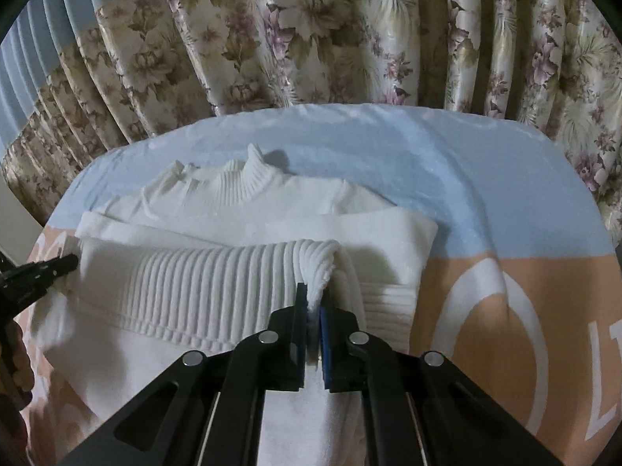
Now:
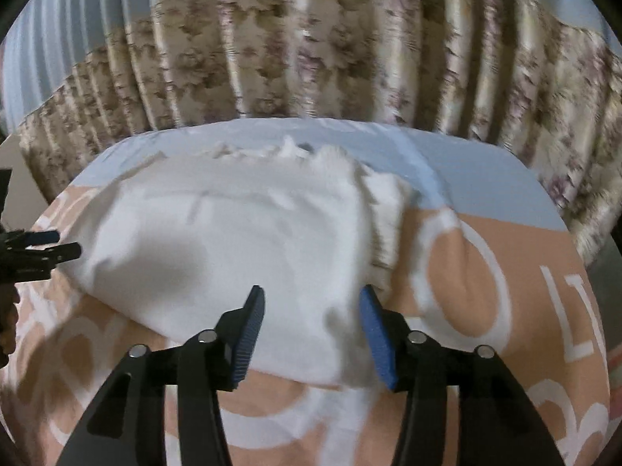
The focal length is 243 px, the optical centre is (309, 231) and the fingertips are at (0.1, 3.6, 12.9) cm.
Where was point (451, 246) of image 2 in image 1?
[489, 326]
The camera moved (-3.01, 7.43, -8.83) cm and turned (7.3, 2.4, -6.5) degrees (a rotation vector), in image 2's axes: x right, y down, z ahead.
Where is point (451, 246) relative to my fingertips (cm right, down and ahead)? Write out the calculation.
Same point in image 1: (489, 326)
Lens distortion: too large to triangulate
Depth by eye ≈ 20.0 cm
Right of the camera ≈ 13.4 cm
Down from the camera ≈ 1.4 cm
From the fingertips = (right, down, depth) - fingertips = (13.4, 1.4, 20.0) - (0.1, 3.6, 12.9) = (13.3, -2.2, 7.1) cm
If I closed now, would that point be between the fingertips? no
